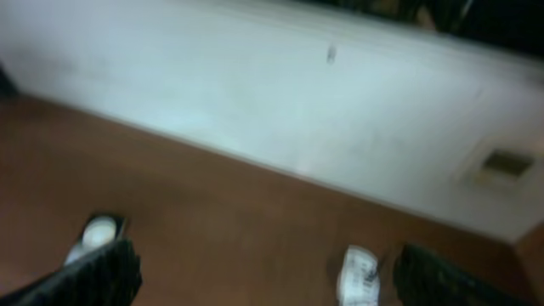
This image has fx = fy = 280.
Compared with the point at x=218, y=227, the point at x=257, y=144 is farther from the lens by 12.5 cm.
Looking at the point at x=280, y=284 and the point at x=495, y=253, what sits nearer the lens is the point at x=280, y=284.
Depth-wise, of the point at x=311, y=14 and the point at x=499, y=192, the nearer is the point at x=311, y=14.
Measured from the camera, the point at x=157, y=86 is 68.7 cm away.
The real-world distance between the point at x=495, y=253 and the point at x=218, y=227 is approximately 65.8 cm.
The distance of the point at x=257, y=144 from the point at x=280, y=284 is about 33.7 cm.
